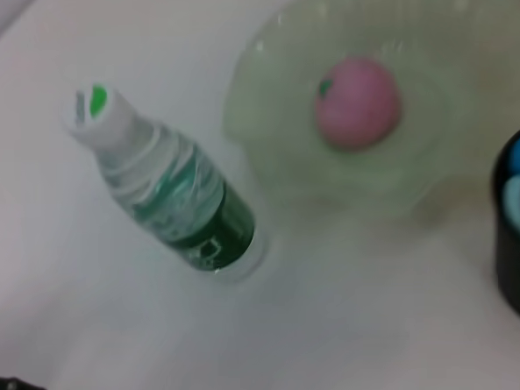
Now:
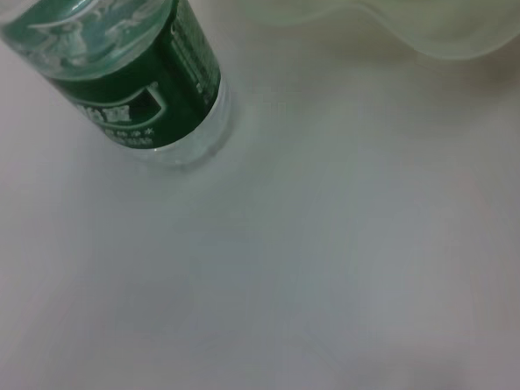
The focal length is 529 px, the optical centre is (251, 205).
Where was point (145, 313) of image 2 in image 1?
[209, 377]
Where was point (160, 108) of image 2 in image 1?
[218, 248]
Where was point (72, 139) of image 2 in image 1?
[165, 264]
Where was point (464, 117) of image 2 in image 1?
[411, 246]
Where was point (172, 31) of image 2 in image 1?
[223, 209]
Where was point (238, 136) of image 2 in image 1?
[269, 260]
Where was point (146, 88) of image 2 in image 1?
[210, 238]
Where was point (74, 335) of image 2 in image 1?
out of view
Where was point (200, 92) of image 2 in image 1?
[240, 238]
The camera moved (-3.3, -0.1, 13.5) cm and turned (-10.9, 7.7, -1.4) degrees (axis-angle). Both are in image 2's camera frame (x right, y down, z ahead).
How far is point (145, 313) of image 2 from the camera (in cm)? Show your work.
Same point in image 1: (209, 377)
Lens distortion: small
Corrected for the turn = (209, 377) rotated by (10.9, -7.7, 1.4) degrees = (136, 271)
Disparity in y = 271 - 313 = -42 px
Pixels from centre = 271 - 205 = 66 px
Depth = (focal length * move down - pixels from centre * move ahead) / disparity = (529 * (-0.1) - 66 * 13.5) / (-42) = (-52.9 - 891) / (-42) = -943.9 / (-42) = 22.5 cm
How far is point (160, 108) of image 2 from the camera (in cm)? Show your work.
Same point in image 1: (218, 248)
Lens distortion: small
Corrected for the turn = (218, 248) rotated by (10.9, -7.7, 1.4) degrees = (145, 145)
Disparity in y = 145 - 108 = 37 px
Pixels from centre = 145 - 205 = -60 px
Depth = (focal length * move down - pixels from centre * move ahead) / disparity = (529 * (-0.1) - (-60) * 13.5) / 37 = (-52.9 - (-810)) / 37 = 757.1 / 37 = 20.5 cm
